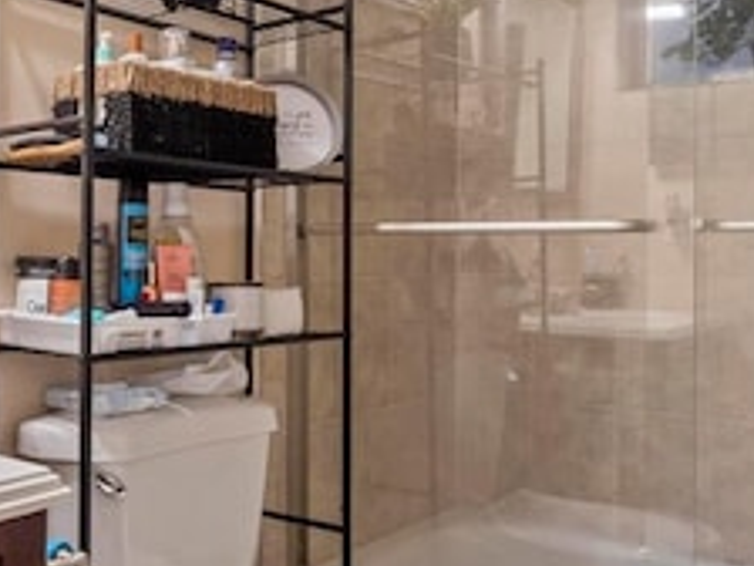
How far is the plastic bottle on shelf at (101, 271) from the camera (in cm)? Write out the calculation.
Edges: (101, 221), (104, 310)
True size ≈ 14.6 cm
Size in the image = √((104 − 101)² + (310 − 221)²) = 89 px
Focal length ≈ 920 px
Depth = focal length × true size ÷ size in the image = 920 × 14.6 ÷ 89 = 150.9 cm
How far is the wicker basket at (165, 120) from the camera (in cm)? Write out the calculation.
Edges: (53, 100), (277, 123)
True size ≈ 34.0 cm
Size in the image = √((277 − 53)² + (123 − 100)²) = 225 px
Depth = focal length × true size ÷ size in the image = 920 × 34.0 ÷ 225 = 139.0 cm
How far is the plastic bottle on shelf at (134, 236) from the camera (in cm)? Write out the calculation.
Edges: (133, 180), (132, 307)
True size ≈ 20.4 cm
Size in the image = √((133 − 132)² + (307 − 180)²) = 127 px
Depth = focal length × true size ÷ size in the image = 920 × 20.4 ÷ 127 = 147.8 cm
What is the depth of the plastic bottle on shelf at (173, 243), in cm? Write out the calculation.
Edges: (173, 183), (179, 301)
True size ≈ 19.5 cm
Size in the image = √((179 − 173)² + (301 − 183)²) = 118 px
Depth = focal length × true size ÷ size in the image = 920 × 19.5 ÷ 118 = 152.0 cm
